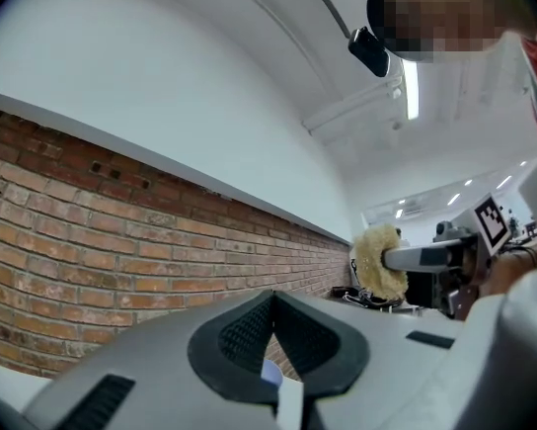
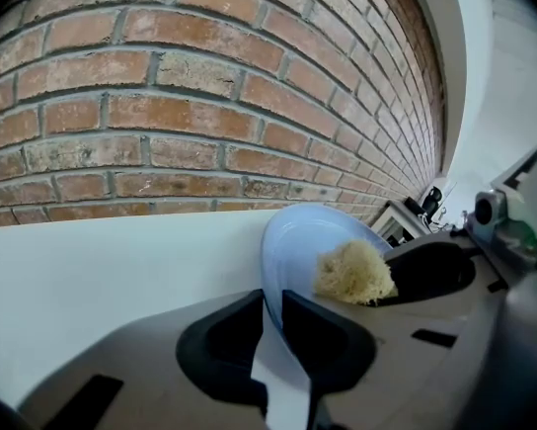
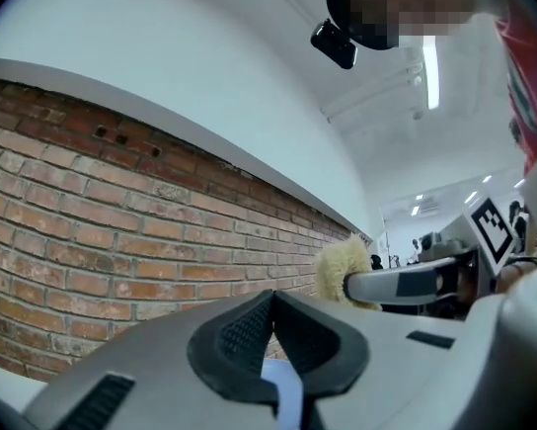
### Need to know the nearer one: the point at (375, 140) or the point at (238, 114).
That's the point at (238, 114).

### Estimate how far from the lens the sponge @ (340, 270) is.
Approximately 0.120 m.

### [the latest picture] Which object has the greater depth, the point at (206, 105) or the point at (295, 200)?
The point at (295, 200) is deeper.

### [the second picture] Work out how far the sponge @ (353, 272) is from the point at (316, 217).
It's about 0.150 m.

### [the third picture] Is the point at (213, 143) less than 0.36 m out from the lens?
no

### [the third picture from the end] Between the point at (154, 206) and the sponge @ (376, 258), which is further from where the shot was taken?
The point at (154, 206) lies farther out.

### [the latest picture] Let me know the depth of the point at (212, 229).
Looks like 0.501 m.

